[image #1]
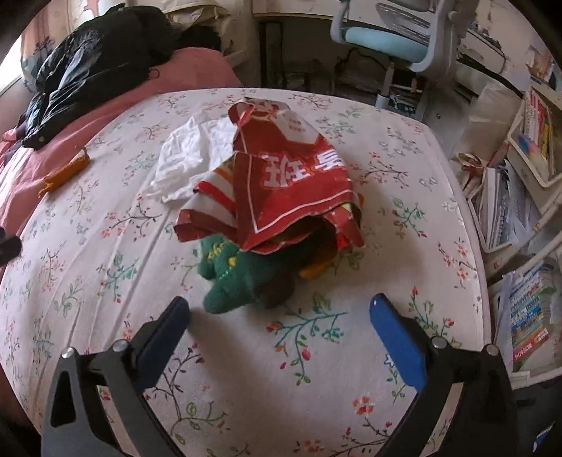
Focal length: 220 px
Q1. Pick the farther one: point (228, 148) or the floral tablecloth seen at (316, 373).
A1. point (228, 148)

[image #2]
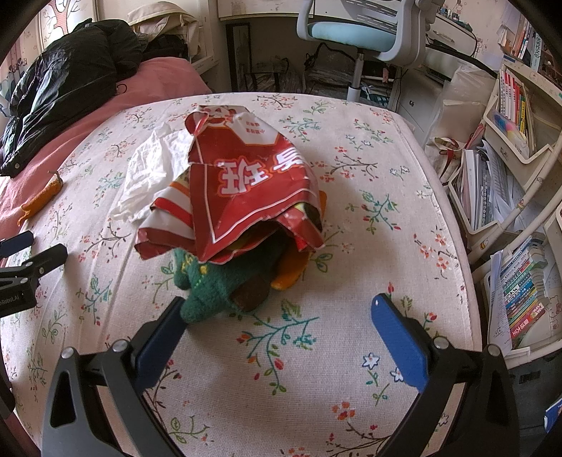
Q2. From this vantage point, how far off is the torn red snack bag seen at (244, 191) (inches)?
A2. 4.6

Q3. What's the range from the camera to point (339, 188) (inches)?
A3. 6.3

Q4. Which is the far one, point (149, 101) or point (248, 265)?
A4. point (149, 101)

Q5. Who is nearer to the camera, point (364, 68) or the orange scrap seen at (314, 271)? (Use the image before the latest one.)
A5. orange scrap seen at (314, 271)

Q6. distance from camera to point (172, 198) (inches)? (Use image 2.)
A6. 3.7

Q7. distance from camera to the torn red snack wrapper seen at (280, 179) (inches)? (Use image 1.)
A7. 4.9

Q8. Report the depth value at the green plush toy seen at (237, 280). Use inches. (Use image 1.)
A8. 3.8

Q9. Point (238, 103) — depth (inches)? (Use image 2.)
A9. 9.9

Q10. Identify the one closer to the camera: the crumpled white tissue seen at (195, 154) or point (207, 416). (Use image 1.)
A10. point (207, 416)

